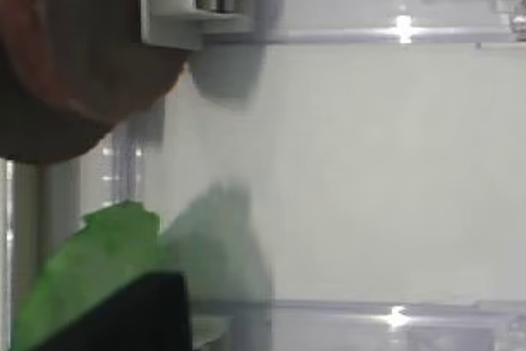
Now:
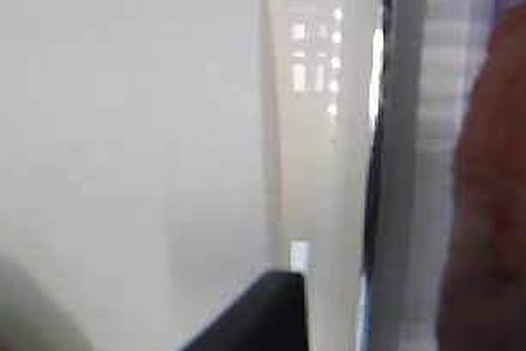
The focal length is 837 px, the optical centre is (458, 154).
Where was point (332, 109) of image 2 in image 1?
out of view
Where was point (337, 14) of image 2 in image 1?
out of view
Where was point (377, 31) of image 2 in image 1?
out of view
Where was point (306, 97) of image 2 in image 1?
out of view
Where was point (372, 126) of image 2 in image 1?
out of view
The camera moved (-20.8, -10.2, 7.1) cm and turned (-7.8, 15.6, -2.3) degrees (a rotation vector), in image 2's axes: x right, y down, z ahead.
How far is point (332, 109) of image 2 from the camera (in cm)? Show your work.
In image 1: out of view, so can't triangulate
Estimated depth ≈ 17.8 cm
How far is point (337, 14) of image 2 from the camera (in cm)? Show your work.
In image 1: out of view, so can't triangulate
Estimated depth ≈ 17.5 cm
